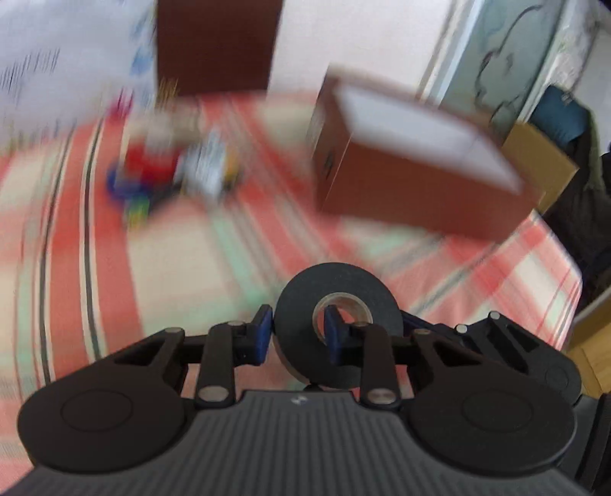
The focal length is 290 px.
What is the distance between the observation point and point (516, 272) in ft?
0.968

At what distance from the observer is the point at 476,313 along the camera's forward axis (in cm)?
23.9

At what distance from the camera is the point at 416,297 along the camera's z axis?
24.3 cm

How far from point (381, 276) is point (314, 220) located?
86 millimetres

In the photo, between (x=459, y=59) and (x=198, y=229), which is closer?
(x=198, y=229)

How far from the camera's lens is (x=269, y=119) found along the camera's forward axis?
1.277 feet

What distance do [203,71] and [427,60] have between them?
586 millimetres

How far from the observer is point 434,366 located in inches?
2.73

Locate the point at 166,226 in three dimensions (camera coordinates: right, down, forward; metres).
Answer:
(-0.119, -0.019, 0.239)

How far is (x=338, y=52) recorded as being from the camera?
0.486 meters

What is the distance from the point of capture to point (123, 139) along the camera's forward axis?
0.302m

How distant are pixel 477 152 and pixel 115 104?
579 millimetres

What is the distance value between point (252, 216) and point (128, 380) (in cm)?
21.9

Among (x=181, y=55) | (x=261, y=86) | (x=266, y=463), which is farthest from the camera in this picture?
(x=261, y=86)

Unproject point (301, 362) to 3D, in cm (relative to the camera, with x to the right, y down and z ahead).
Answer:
(0.2, 5.6, 13.0)

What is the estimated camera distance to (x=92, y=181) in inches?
9.82

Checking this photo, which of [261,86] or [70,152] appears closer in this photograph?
[70,152]

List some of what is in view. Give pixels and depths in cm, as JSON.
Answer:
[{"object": "red-checked cloth", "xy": [172, 267], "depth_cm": 21.5}, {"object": "open brown box", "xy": [401, 183], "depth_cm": 24.5}, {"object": "cardboard box", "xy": [535, 160], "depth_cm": 87.6}, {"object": "black tape roll", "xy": [378, 305], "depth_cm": 15.0}]
